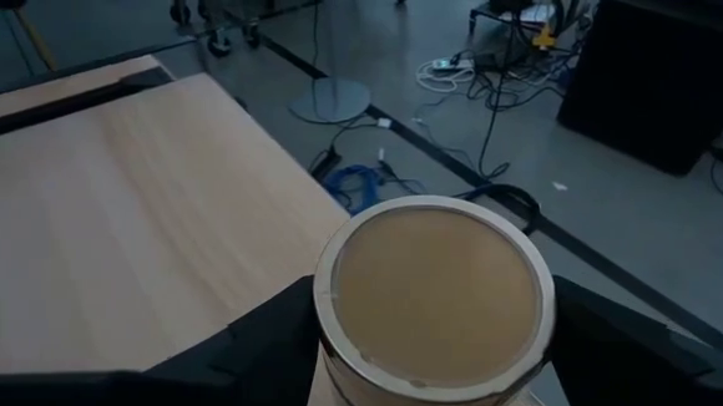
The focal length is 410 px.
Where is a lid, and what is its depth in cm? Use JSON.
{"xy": [435, 284], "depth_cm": 10.0}
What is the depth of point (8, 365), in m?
0.193
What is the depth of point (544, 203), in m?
1.549
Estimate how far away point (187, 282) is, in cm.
22.7
